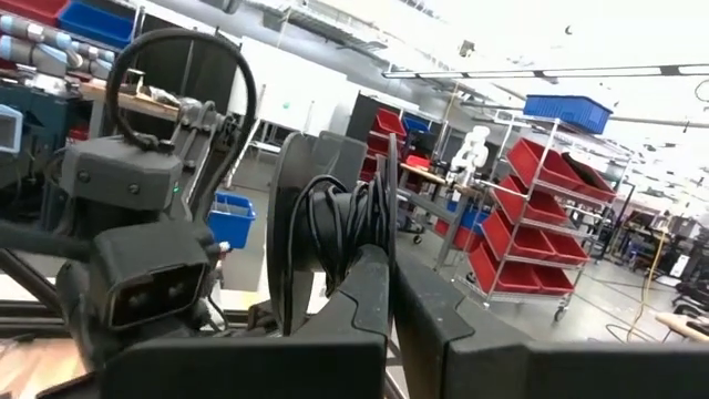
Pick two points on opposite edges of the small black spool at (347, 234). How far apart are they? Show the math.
Real size ~ 3.9 cm
Endpoints: (267, 233), (394, 235)
Size in pixels = sqrt((394 - 267)**2 + (235 - 233)**2) = 127 px
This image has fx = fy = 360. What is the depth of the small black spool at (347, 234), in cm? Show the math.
Distance = focal length * real size / size in pixels = 360 * 3.9 / 127 = 11.1 cm
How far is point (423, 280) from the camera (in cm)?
8.1
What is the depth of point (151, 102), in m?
2.080
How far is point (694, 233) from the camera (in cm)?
457.4
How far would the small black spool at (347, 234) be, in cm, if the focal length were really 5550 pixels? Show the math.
Distance = focal length * real size / size in pixels = 5550 * 3.9 / 127 = 170.4 cm
